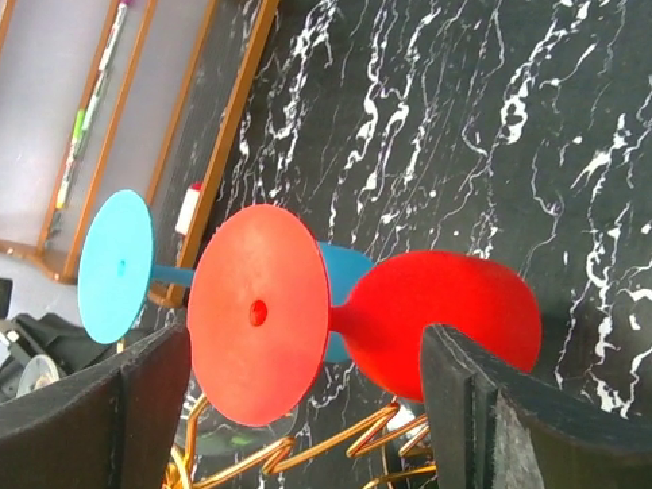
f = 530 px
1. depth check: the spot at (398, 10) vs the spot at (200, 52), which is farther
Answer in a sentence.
As for the spot at (398, 10) and the spot at (200, 52), the farther away is the spot at (200, 52).
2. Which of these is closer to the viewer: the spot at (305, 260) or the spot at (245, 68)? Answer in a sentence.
Of the spot at (305, 260) and the spot at (245, 68), the lower depth value goes to the spot at (305, 260).
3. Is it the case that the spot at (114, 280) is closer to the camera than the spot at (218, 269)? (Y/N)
N.
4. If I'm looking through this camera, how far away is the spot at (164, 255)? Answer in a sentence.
The depth of the spot at (164, 255) is 83.5 cm.
